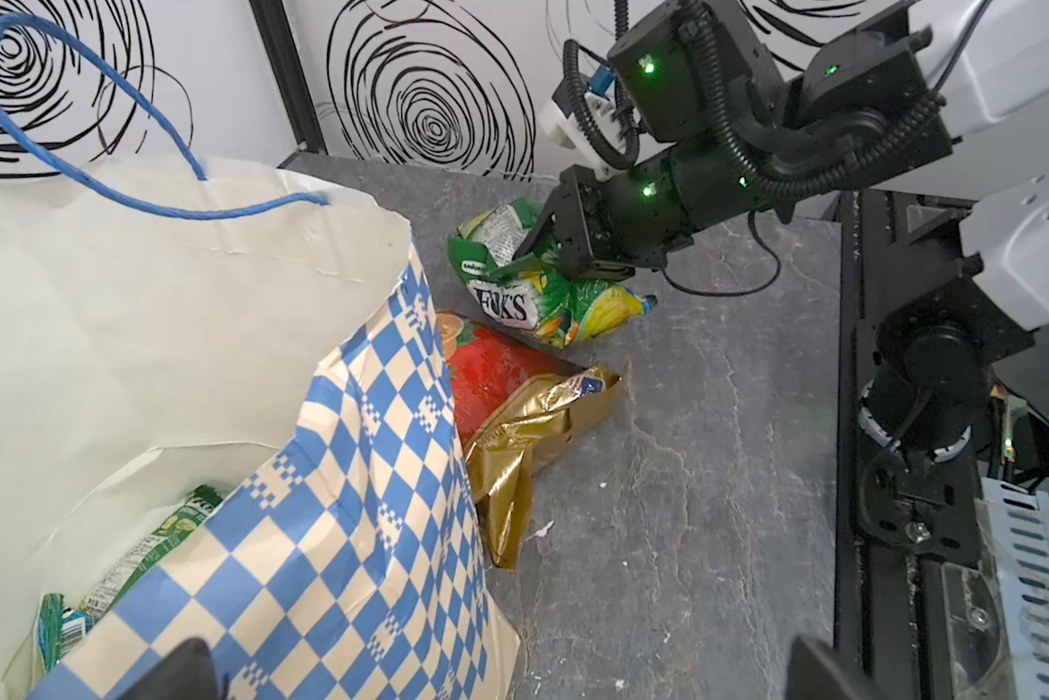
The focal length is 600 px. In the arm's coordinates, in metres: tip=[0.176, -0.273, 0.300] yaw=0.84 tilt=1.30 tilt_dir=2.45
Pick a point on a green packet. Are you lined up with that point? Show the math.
Green packet: pixel (566, 310)
Spot straight below the gripper: below the picture
Error right in the picture: about 0.031 m
Error up in the picture: about 0.328 m
Picture right, in the arm's axes = (cos(yaw), sin(yaw)) = (cos(0.84), sin(0.84)) = (0.667, 0.745)
Picture up, in the arm's axes = (-sin(yaw), cos(yaw)) = (-0.745, 0.667)
Move = error right * picture right + error up * picture up = 0.031 * (0.667, 0.745) + 0.328 * (-0.745, 0.667) = (-0.224, 0.242) m
Goal = tip + move = (0.176, -0.273) + (-0.224, 0.242) = (-0.048, -0.031) m
Distance to move = sqrt((-0.224)^2 + 0.242^2) = 0.330 m
Lined up (within 0.02 m)? 0.330 >= 0.02, so no
